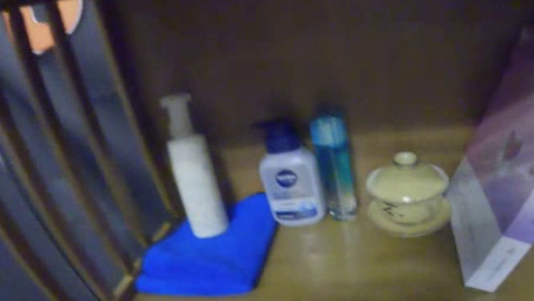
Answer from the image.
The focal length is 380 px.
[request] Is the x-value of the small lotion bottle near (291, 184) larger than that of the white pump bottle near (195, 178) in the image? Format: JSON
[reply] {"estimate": "yes"}
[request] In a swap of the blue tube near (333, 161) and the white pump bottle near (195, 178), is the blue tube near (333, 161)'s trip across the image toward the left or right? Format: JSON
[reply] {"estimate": "left"}
